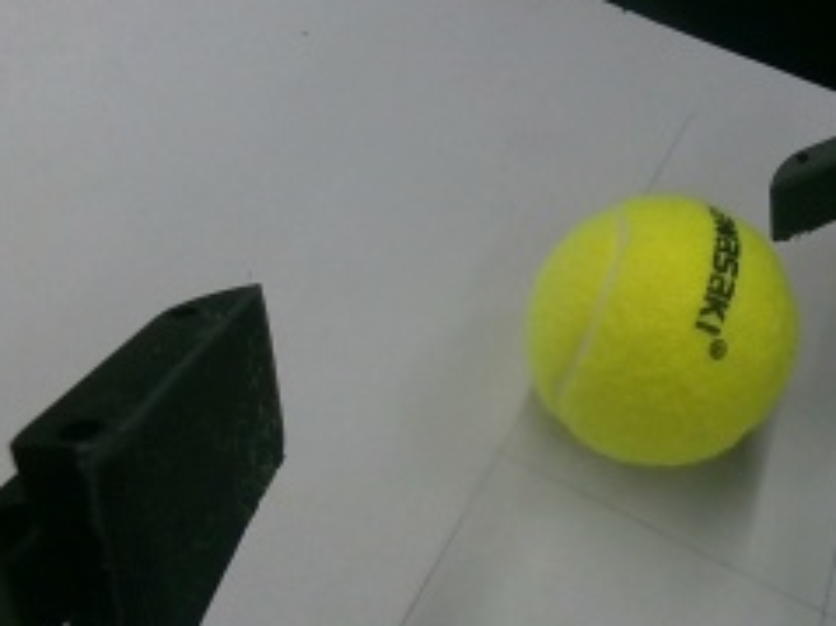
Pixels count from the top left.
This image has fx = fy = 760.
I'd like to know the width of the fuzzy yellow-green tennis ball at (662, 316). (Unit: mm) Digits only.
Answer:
62
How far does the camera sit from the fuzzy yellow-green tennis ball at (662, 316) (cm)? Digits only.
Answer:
16.1
